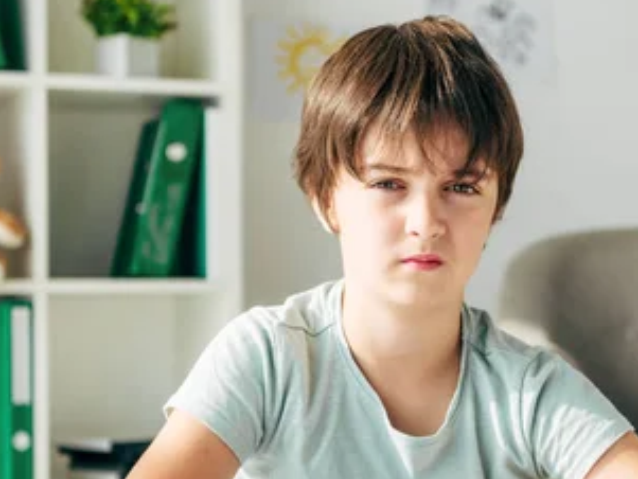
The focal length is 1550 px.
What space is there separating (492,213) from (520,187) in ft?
6.27

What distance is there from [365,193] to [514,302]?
1.22 metres

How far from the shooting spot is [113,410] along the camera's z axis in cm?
289

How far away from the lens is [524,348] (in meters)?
1.39

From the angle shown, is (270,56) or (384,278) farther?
(270,56)

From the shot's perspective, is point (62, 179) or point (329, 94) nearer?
point (329, 94)

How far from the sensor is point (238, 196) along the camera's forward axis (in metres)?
2.62

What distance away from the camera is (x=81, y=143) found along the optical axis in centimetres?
288

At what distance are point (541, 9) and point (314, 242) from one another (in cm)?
70

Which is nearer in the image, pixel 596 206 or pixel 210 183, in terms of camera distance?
pixel 210 183

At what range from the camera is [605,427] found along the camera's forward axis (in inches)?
50.3

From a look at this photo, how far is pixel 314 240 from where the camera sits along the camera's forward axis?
121 inches

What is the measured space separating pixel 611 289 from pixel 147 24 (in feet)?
3.00

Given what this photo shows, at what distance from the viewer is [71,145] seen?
113 inches

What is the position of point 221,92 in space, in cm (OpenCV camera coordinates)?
(-16, -25, 264)

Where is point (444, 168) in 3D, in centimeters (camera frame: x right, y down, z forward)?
(10, -6, 128)

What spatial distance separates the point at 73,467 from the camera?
267cm

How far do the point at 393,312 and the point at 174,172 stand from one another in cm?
138

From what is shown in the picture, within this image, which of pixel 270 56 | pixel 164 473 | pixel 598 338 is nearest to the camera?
pixel 164 473

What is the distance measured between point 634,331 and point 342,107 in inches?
51.9

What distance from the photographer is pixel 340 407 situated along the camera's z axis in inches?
52.7

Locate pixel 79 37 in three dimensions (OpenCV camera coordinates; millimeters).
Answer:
(-439, -372, 2903)

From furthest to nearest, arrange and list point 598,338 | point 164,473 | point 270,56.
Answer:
point 270,56 → point 598,338 → point 164,473
